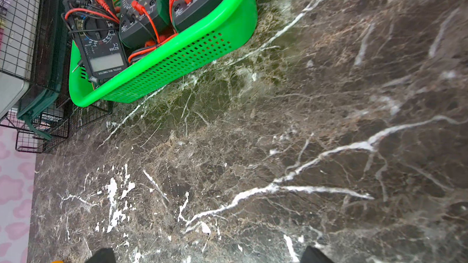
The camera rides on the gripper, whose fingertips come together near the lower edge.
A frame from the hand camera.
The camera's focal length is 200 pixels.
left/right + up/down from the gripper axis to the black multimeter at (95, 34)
left by 6.6 inches, up by 3.9 inches
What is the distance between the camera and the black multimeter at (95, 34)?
11.4 inches
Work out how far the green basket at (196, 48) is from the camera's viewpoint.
10.2 inches
